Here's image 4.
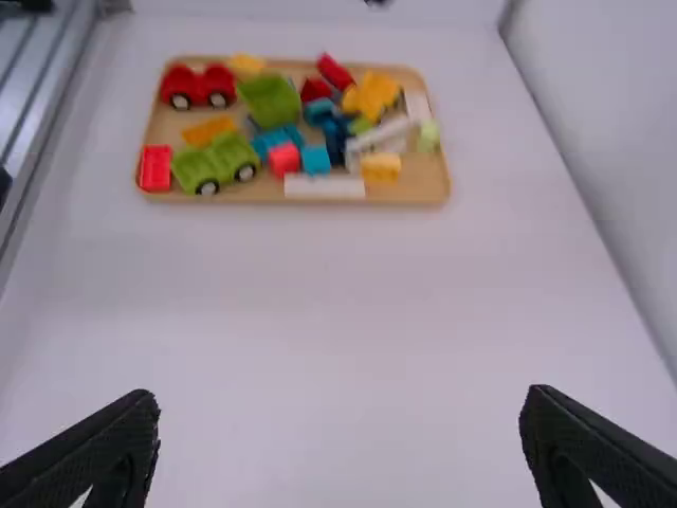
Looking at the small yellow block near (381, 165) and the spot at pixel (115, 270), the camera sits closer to the spot at pixel (115, 270).
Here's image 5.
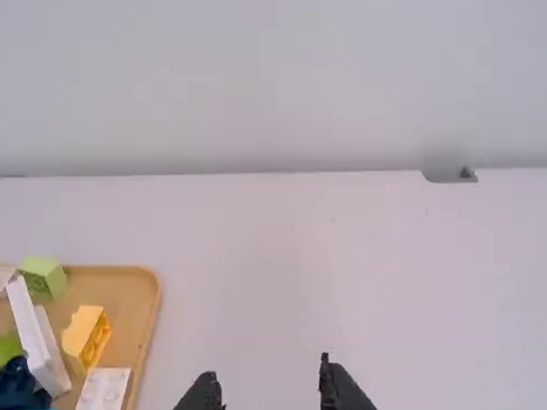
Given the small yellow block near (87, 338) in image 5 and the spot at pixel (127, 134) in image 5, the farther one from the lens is the spot at pixel (127, 134) in image 5.
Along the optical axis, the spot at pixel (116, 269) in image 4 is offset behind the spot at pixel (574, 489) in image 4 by 344mm.
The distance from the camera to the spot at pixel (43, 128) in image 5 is 552mm.
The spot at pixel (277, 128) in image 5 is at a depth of 565mm.
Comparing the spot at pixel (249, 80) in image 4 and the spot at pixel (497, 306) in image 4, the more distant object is the spot at pixel (249, 80) in image 4.
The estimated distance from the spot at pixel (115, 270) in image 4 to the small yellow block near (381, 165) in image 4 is 312mm.
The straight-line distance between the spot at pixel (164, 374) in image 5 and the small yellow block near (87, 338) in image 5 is 64mm.
